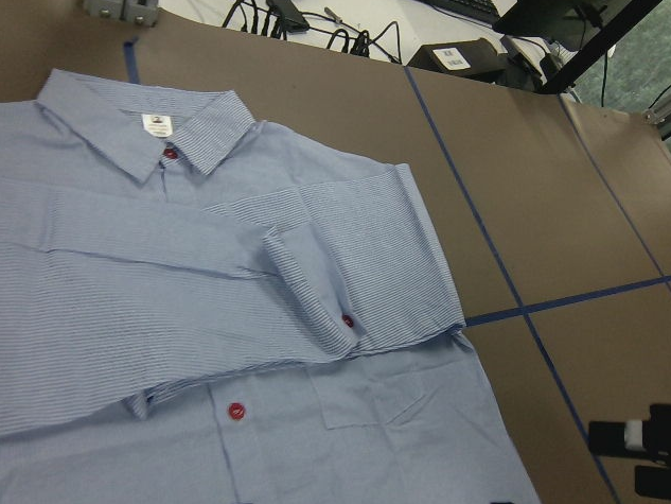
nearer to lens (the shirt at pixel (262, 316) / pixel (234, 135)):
the shirt at pixel (262, 316)
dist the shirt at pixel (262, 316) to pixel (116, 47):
30.5 centimeters
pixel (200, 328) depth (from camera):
37.8 centimeters
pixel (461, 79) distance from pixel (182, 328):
65.4 centimeters
